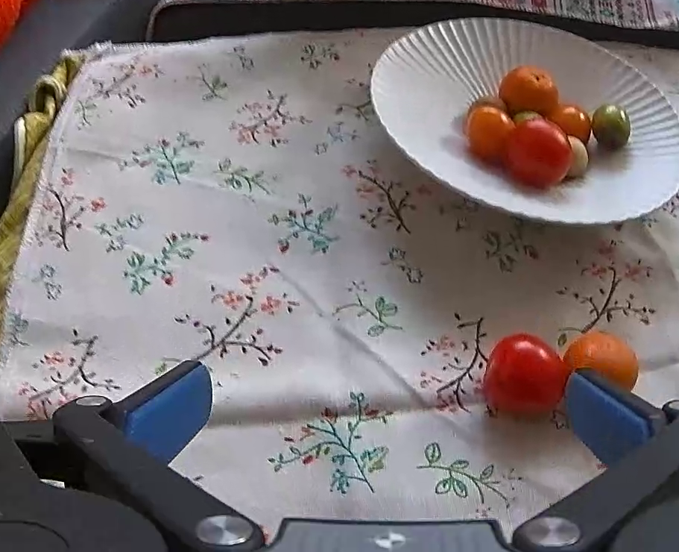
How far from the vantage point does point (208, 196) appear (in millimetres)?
332

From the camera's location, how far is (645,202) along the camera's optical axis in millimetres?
274

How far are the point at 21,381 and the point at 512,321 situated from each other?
257mm

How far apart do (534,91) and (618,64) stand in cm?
9.2

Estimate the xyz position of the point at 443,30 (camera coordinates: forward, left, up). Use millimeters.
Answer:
(375, -74, 180)

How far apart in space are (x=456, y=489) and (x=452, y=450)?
0.02 m

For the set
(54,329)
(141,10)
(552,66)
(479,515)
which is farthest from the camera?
(141,10)

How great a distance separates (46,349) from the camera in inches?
10.48

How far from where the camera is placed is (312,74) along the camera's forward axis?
0.40m

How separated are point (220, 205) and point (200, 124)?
7.9 cm

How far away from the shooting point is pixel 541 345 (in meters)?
0.24

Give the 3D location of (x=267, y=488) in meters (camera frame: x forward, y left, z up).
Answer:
(0.228, 0.032, -0.092)

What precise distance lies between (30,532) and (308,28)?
0.44 metres

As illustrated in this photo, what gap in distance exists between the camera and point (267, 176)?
1.119 feet

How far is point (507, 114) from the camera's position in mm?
344

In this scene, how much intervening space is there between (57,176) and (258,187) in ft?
0.45

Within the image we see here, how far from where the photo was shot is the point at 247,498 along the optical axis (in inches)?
8.87

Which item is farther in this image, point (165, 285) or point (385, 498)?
point (165, 285)

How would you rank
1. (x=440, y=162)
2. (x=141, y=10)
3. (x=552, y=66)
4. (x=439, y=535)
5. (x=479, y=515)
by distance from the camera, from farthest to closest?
(x=141, y=10) > (x=552, y=66) > (x=440, y=162) > (x=479, y=515) > (x=439, y=535)

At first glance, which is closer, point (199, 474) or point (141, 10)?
point (199, 474)

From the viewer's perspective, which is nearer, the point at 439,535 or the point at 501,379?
the point at 439,535

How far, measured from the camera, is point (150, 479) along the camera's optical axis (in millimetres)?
74

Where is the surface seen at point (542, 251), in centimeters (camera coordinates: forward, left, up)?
(29.8, -11.4, 1.3)
